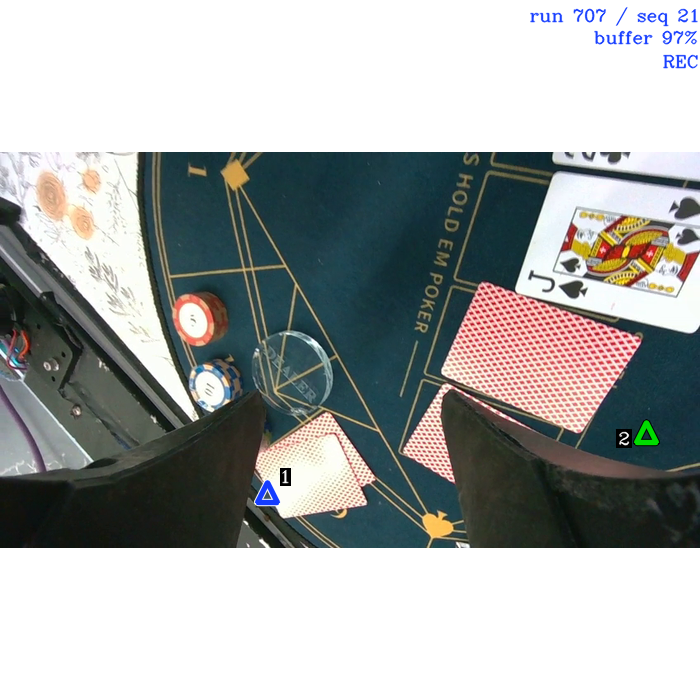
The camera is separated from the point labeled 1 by 313 mm.
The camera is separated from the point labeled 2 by 197 mm.
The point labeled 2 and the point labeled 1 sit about 277 mm from each other.
